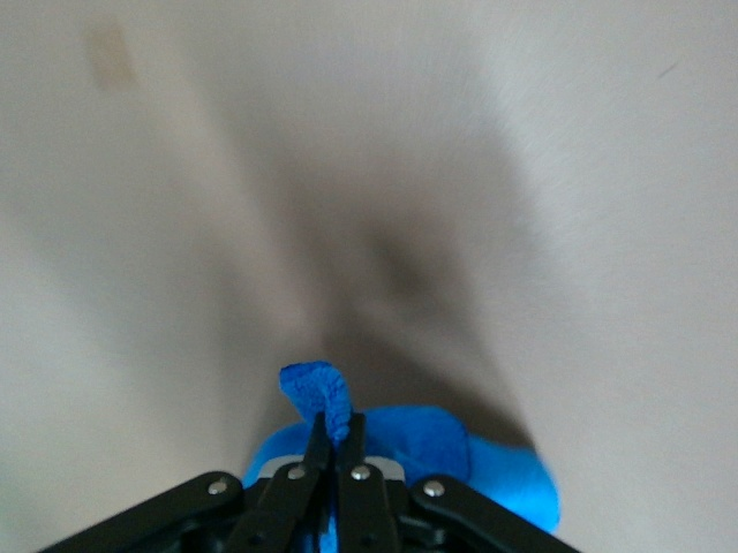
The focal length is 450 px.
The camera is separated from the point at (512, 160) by 206 mm.
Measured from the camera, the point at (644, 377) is 225 mm away.
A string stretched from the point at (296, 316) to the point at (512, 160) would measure 136 mm.
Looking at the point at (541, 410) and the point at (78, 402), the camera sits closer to the point at (541, 410).
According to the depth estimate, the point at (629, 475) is 241 mm from the camera.
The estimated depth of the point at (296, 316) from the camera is 245 mm.
